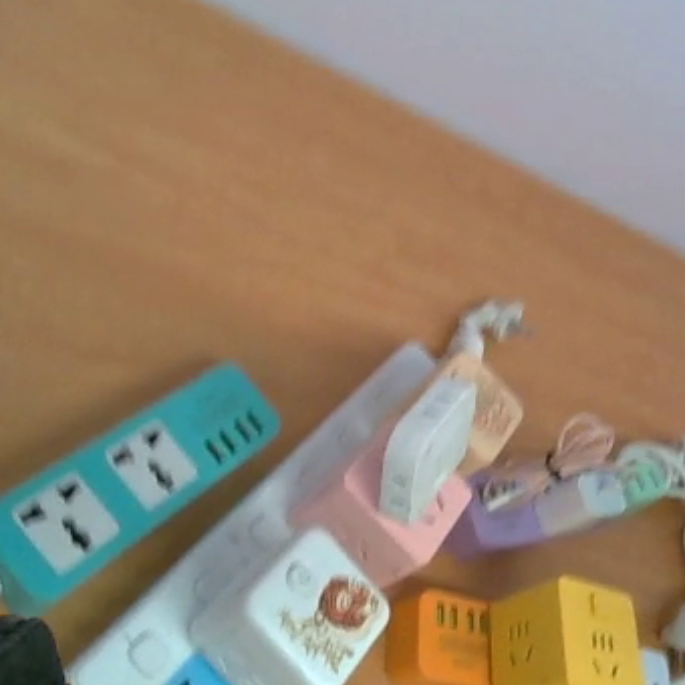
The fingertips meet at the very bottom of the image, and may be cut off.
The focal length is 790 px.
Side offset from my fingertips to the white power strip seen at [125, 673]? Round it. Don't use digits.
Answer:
Left by thirteen centimetres.
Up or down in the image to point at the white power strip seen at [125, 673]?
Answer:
Down.
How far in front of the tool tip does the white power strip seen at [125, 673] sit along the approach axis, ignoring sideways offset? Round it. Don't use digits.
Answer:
Seventeen centimetres.
